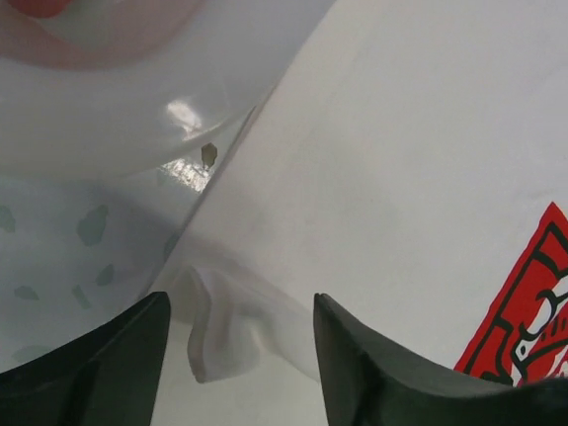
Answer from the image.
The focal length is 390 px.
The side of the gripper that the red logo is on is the right.
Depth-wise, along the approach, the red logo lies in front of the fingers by 5.3 centimeters.
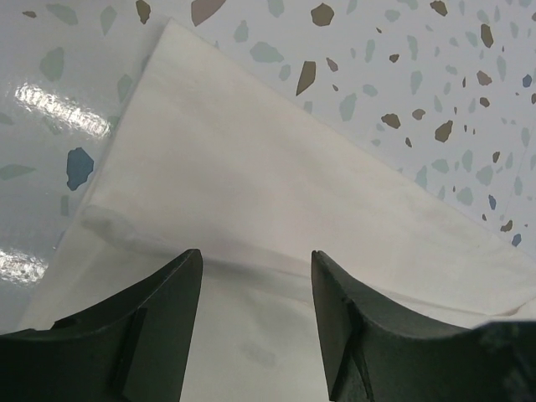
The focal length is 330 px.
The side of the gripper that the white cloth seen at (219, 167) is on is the left.
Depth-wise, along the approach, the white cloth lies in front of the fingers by 6.7 centimeters.
